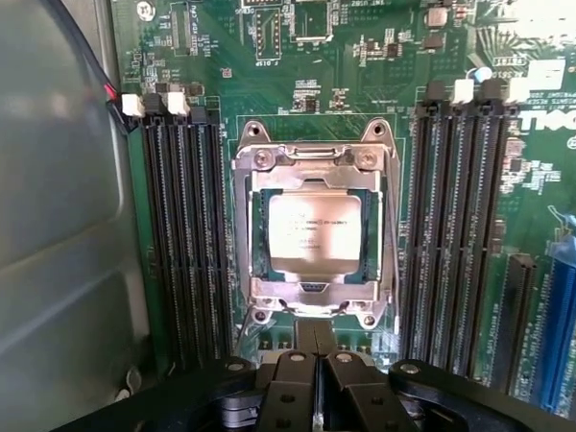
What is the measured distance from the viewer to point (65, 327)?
0.145 metres

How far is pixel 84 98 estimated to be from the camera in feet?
0.505

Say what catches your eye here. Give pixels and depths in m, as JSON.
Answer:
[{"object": "cpu", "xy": [314, 229], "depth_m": 0.175}, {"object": "green motherboard", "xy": [361, 49], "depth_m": 0.161}, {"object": "case wall", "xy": [42, 229], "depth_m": 0.132}, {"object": "metal-framed socket", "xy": [244, 242], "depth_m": 0.186}]

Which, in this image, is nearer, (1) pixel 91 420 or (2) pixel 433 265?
(1) pixel 91 420

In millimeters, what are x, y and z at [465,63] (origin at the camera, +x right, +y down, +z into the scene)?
(74, -63, 158)

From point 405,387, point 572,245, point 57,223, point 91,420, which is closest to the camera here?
point 91,420

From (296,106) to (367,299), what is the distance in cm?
9.7

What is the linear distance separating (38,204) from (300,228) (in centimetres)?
10.4

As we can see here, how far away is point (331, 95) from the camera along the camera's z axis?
0.167 m

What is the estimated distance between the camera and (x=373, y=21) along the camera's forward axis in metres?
0.158

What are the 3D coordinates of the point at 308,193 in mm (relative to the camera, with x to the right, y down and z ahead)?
(9, -10, 172)

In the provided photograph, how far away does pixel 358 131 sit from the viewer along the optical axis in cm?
17.0

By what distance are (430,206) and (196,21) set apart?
0.435 ft

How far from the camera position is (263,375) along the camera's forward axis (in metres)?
0.106

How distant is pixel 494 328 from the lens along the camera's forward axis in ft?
0.609

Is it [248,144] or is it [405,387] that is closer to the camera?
[405,387]

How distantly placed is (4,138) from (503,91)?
0.577 feet

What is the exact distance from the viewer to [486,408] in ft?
0.273
